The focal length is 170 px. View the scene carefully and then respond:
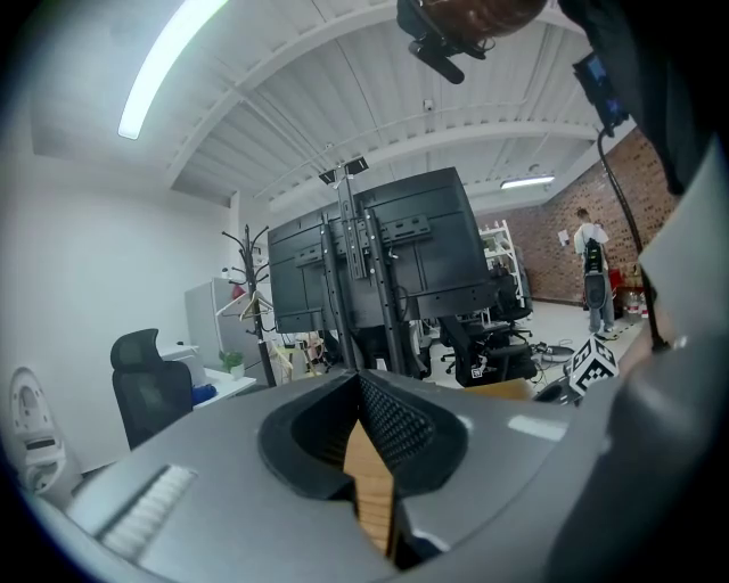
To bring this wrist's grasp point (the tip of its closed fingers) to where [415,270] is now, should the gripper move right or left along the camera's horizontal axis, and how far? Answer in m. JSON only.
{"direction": "right", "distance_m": 0.222}

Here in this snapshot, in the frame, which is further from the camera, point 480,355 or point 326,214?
point 480,355

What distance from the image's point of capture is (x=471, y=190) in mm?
2939

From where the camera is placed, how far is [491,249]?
2.89m

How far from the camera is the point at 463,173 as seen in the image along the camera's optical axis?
2.54 metres

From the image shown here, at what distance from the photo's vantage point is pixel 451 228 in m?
0.67

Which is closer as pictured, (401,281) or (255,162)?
(401,281)

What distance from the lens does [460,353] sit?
3.551 ft

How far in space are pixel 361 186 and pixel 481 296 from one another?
2.69 m

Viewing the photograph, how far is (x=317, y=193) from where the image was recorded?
2412 mm

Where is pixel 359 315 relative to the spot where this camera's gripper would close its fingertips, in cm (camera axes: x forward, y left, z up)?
(66.4, 2.0, -7.1)

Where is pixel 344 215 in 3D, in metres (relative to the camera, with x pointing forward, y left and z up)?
(0.739, 0.078, 0.331)

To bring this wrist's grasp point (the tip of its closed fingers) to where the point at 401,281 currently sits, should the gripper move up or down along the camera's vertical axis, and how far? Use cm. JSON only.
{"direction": "up", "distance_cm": 8.4}

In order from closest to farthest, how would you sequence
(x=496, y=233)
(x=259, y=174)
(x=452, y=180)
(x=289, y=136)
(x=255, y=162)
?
(x=452, y=180), (x=289, y=136), (x=255, y=162), (x=259, y=174), (x=496, y=233)

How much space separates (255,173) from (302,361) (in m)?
2.54

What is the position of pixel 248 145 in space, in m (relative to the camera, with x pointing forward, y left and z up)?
(1.343, 1.240, 1.581)

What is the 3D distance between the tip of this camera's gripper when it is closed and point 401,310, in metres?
0.64

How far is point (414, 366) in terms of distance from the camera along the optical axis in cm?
113.2

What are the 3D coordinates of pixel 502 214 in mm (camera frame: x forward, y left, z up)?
(3334, -3472, 1833)

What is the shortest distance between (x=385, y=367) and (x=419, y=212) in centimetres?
101.1

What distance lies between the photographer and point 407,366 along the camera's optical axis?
1.15 meters

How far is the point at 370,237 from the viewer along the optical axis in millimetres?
651

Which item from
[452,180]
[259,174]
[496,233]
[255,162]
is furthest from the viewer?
[496,233]

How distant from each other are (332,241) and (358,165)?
43.4 cm

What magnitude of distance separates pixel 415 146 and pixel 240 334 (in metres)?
2.75

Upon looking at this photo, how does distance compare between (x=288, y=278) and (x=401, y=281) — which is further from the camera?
(x=288, y=278)

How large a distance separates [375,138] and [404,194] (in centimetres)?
164.5
